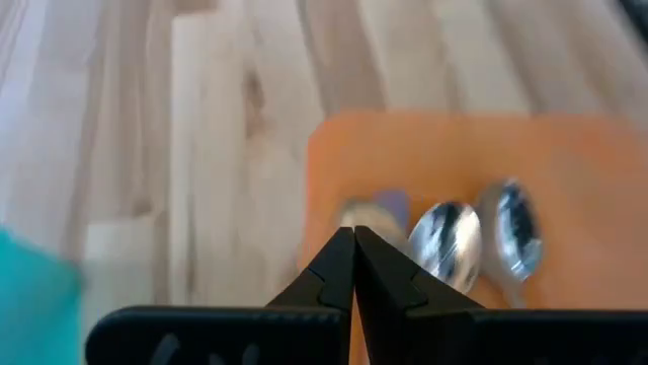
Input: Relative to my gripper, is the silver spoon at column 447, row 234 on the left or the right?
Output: Right, judging by the image.
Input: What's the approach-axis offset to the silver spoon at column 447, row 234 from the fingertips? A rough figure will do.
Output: Estimated 0.04 m.
